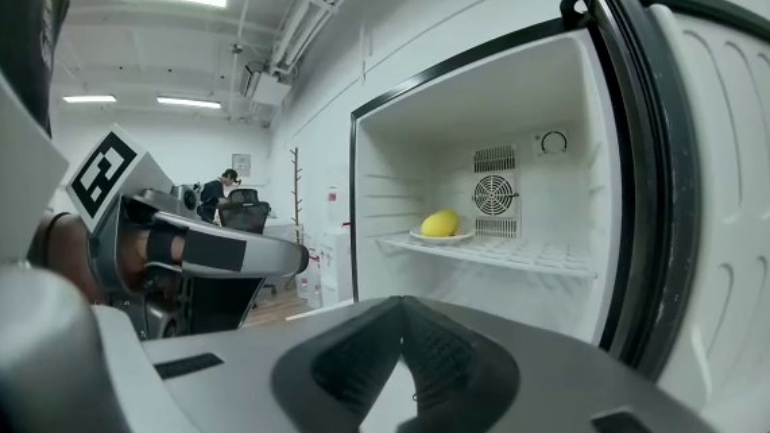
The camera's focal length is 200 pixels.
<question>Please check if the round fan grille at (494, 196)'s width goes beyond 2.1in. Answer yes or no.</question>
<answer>Yes</answer>
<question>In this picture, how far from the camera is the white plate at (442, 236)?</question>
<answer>33.9cm</answer>
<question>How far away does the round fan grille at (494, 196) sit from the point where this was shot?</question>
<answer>39.7cm</answer>
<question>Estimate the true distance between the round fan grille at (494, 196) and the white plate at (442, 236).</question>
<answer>14.9cm</answer>
